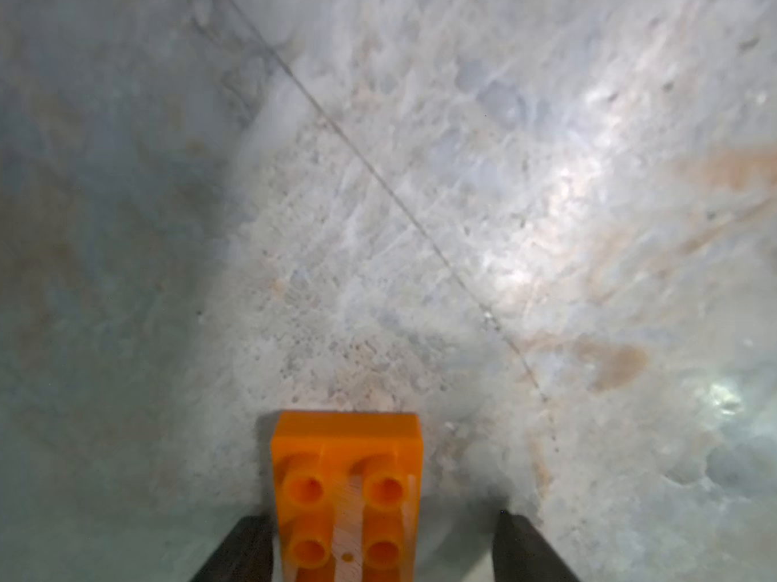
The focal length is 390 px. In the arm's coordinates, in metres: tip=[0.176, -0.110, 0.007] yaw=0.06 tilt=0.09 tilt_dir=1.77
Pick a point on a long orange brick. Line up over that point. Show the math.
Long orange brick: pixel (346, 530)
Spot straight below the gripper: (380, 533)
Gap right in the image: about -0.007 m
Gap up in the image: about 0.009 m
Image right, in the arm's axes = (cos(yaw), sin(yaw)) = (cos(0.06), sin(0.06)) = (0.998, 0.060)
Image up, in the arm's axes = (-sin(yaw), cos(yaw)) = (-0.060, 0.998)
Move = gap right * image right + gap up * image up = -0.007 * (0.998, 0.060) + 0.009 * (-0.060, 0.998) = (-0.008, 0.009) m
Target = tip + move = (0.176, -0.110) + (-0.008, 0.009) = (0.168, -0.101) m
Distance to move = sqrt((-0.008)^2 + 0.009^2) = 0.012 m
Lined up to begin with (within 0.02 m)? 0.012 < 0.02, so yes
